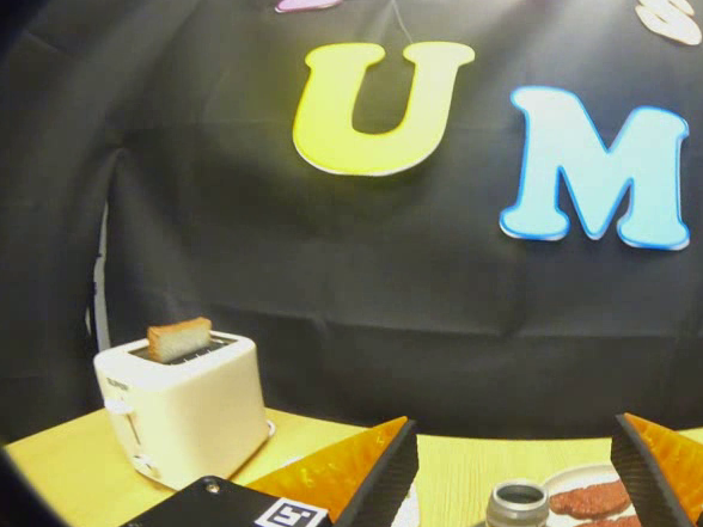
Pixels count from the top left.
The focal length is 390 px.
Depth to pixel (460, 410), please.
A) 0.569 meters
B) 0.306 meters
A) 0.569 meters
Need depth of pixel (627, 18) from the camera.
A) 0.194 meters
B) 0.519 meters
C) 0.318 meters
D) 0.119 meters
B) 0.519 meters
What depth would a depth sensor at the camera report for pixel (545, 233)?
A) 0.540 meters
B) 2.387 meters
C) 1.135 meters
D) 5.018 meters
A) 0.540 meters
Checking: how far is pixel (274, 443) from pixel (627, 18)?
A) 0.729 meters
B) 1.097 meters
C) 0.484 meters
B) 1.097 meters
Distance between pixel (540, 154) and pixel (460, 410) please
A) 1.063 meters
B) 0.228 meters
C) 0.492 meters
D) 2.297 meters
C) 0.492 meters
